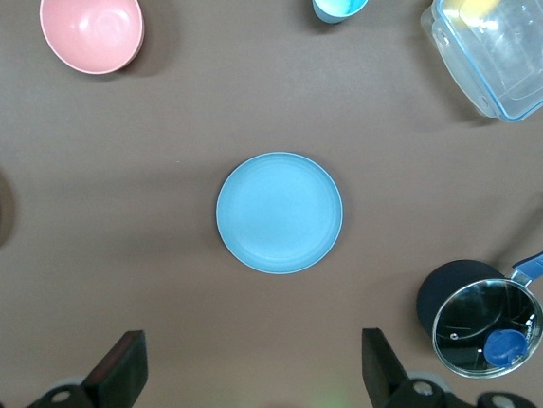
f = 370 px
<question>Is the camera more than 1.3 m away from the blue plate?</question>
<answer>no</answer>
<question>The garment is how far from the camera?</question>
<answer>no garment in view</answer>
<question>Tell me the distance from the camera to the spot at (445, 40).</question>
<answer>0.487 m</answer>
